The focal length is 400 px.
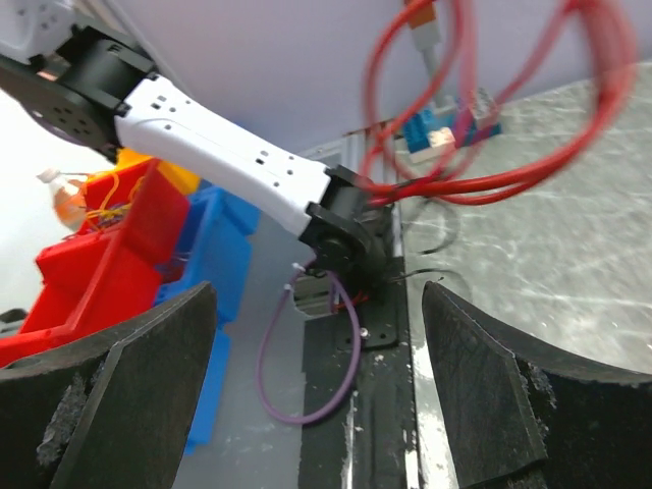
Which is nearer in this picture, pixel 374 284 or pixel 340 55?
pixel 374 284

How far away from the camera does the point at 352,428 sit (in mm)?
393

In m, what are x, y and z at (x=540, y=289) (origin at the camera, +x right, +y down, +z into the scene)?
(0.208, 0.048, 0.401)

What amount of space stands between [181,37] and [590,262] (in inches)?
23.59

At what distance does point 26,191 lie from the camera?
2.756 feet

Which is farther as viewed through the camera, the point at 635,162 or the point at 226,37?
the point at 226,37

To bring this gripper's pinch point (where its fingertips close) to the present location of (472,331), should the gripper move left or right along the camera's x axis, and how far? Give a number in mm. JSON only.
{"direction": "right", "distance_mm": 39}

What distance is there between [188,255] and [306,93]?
0.319 meters

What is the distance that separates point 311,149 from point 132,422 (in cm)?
65.9

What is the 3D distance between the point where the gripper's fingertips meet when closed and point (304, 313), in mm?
359

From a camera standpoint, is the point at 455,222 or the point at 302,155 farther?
the point at 302,155

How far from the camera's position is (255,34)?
1.859ft

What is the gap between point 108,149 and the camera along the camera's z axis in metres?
0.386

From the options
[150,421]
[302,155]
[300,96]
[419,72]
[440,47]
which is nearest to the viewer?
[150,421]

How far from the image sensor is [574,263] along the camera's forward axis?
15.87 inches

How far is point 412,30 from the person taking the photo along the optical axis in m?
0.477

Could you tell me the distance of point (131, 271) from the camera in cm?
43.3

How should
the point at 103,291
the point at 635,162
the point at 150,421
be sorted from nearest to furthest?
the point at 150,421
the point at 103,291
the point at 635,162

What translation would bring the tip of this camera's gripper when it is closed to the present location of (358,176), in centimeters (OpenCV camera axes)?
(2.9, -8.4, 24.9)

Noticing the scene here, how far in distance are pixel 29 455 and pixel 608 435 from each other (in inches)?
3.32

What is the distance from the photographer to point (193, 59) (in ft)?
1.967

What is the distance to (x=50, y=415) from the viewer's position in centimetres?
6.3

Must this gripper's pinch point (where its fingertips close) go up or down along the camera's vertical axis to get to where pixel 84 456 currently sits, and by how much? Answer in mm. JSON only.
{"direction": "down", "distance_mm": 20}

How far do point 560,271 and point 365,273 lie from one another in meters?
0.200

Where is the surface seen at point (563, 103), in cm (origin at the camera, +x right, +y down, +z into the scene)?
(31.3, -18.9, 53.9)

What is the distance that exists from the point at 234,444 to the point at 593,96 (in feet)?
2.028

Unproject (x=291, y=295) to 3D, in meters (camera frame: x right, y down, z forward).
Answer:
(-0.055, 0.070, 0.525)
